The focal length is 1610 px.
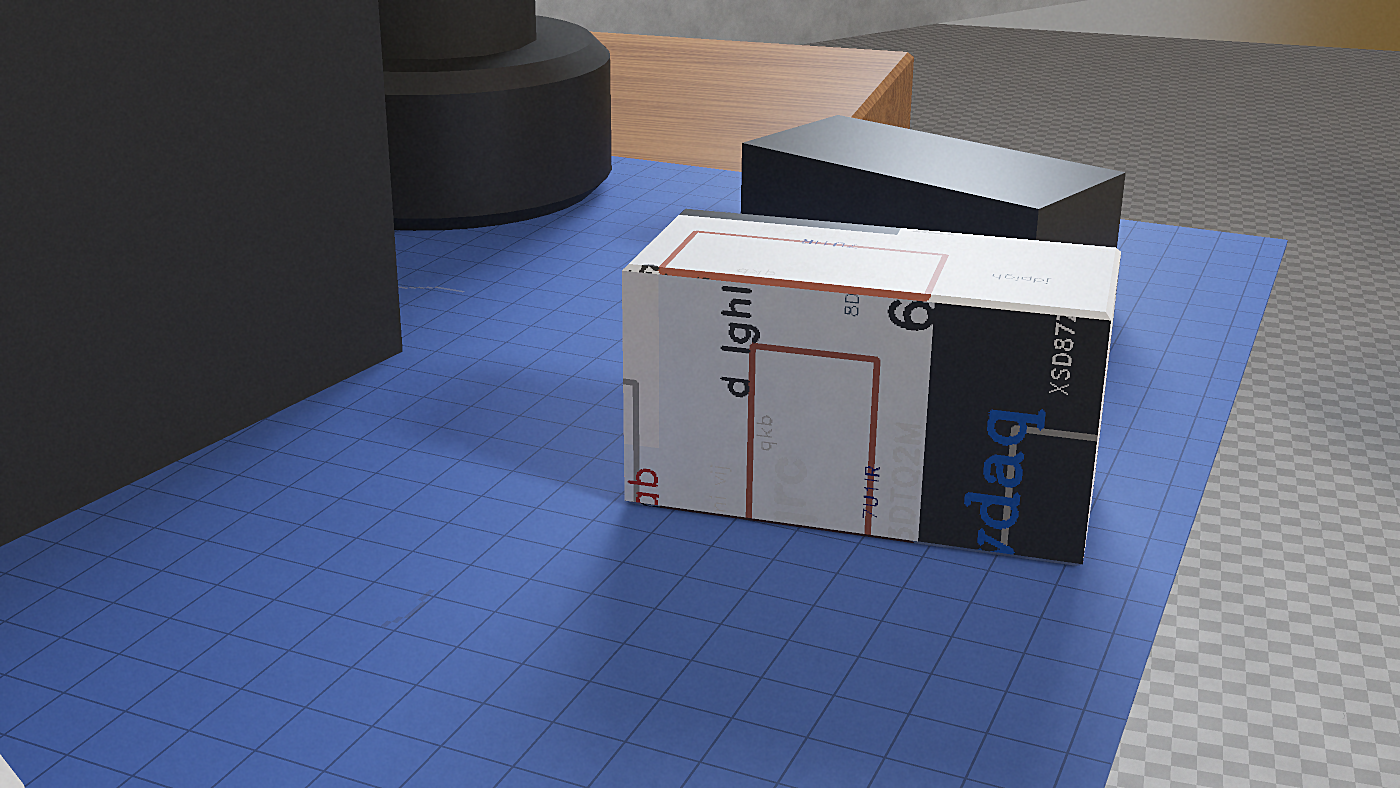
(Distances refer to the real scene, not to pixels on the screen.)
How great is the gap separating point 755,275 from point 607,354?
7.7 cm

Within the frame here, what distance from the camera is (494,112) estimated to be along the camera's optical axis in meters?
0.34

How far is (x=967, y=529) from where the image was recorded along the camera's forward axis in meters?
0.22

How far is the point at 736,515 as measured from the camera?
0.23m

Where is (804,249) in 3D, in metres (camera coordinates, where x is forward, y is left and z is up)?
(0.227, -0.015, 0.020)

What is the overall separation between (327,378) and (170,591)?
6.9 centimetres

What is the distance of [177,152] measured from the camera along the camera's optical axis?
0.23 m

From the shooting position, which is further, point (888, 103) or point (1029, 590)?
point (888, 103)

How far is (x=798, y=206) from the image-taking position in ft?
1.04

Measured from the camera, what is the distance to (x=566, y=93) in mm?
356

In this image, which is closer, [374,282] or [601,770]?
[601,770]

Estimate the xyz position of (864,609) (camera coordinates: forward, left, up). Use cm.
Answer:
(20.9, -2.1, -2.8)

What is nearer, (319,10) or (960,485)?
(960,485)

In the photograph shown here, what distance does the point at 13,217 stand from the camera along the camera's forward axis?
213 millimetres

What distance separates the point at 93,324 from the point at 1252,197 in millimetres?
3055

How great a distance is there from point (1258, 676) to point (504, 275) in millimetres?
1379

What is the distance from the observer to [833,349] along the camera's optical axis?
0.711 feet
